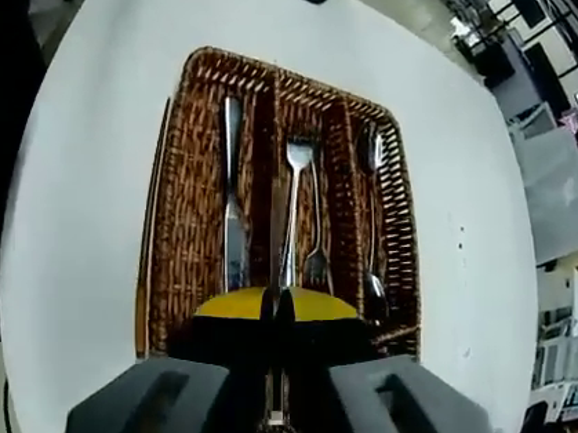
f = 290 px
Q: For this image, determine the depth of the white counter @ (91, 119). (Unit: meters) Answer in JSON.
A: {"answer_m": 0.202}
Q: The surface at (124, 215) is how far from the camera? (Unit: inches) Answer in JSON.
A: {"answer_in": 8.2}
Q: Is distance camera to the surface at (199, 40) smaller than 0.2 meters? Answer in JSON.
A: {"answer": false}
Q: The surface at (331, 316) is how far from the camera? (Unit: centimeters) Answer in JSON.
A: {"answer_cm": 9.2}
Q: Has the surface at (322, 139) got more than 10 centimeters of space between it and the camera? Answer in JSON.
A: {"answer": true}
